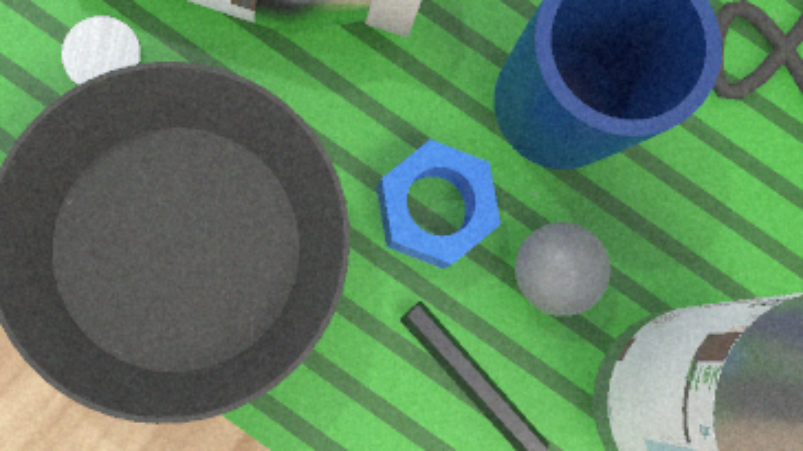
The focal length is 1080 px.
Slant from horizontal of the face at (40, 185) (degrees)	65°
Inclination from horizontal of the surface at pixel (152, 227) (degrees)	0°
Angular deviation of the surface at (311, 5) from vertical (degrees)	25°
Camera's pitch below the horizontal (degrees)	80°
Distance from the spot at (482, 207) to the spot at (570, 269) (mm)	31 mm
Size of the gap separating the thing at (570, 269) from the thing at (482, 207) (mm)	9 mm
